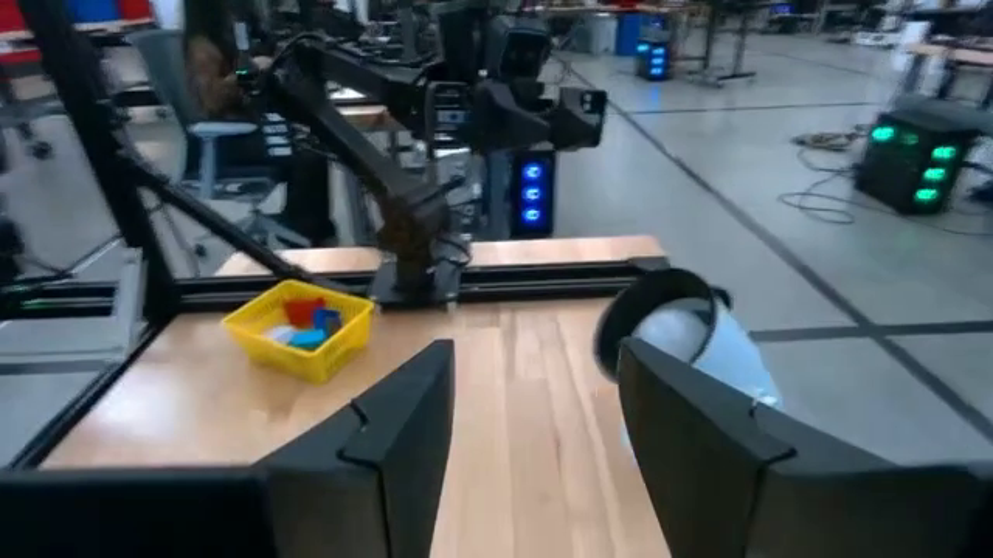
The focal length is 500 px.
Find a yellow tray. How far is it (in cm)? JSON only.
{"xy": [312, 365], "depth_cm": 55.7}
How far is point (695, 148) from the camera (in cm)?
404.3
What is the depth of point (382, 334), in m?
0.670
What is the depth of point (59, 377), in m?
0.607
